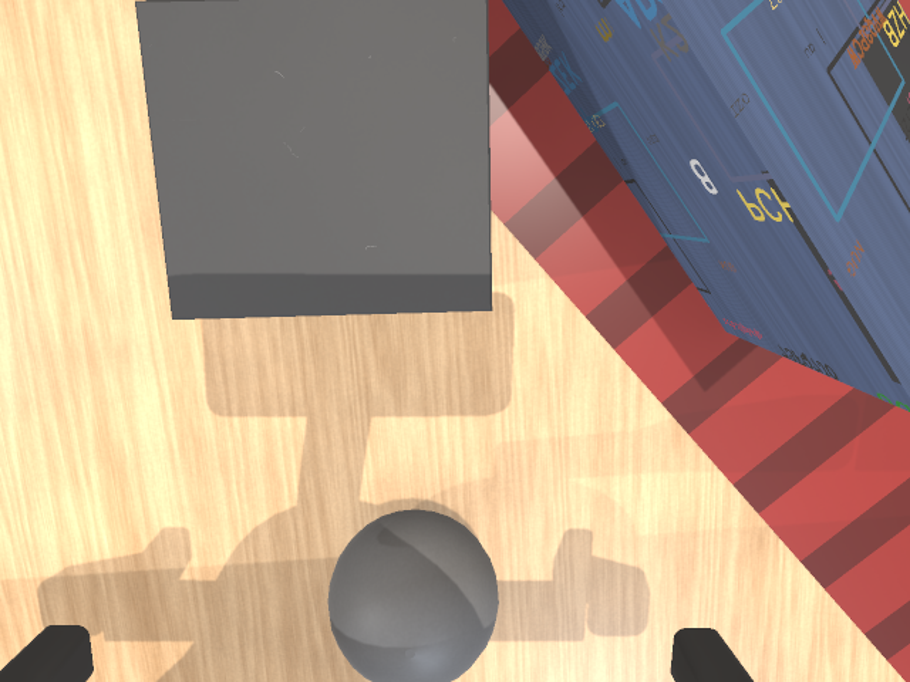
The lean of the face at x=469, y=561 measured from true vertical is 21°.
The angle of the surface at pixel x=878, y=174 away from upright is 47°.
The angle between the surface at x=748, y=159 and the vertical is 0°.
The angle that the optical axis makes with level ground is 78°.
